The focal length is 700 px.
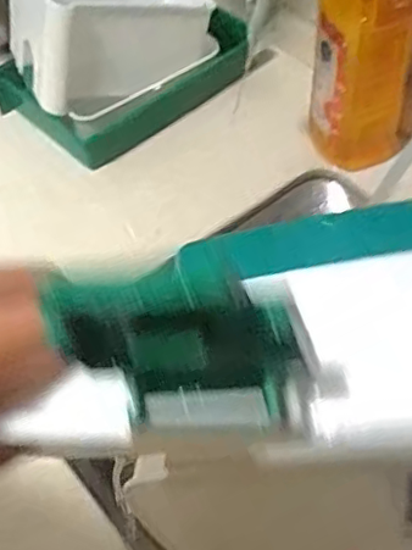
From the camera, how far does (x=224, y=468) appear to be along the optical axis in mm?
392

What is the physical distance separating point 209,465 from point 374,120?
1.405 feet

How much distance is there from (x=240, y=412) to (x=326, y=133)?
575 mm

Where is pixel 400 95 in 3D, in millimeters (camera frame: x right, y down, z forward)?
(184, -168, 670)

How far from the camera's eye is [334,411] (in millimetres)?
177

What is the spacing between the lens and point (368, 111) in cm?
68.8

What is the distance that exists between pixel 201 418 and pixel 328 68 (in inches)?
21.72

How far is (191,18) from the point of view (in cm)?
74.3

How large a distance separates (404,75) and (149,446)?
44.1 cm

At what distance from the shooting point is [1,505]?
1.671 feet

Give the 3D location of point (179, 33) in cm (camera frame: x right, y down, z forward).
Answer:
(-2.7, -25.3, 75.4)

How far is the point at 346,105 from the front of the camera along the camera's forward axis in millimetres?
684

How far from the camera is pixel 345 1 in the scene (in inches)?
25.00

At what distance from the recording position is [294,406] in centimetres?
17.0

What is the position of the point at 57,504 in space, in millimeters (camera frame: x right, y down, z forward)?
(-111, 172, 511)

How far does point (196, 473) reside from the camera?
39.8 centimetres
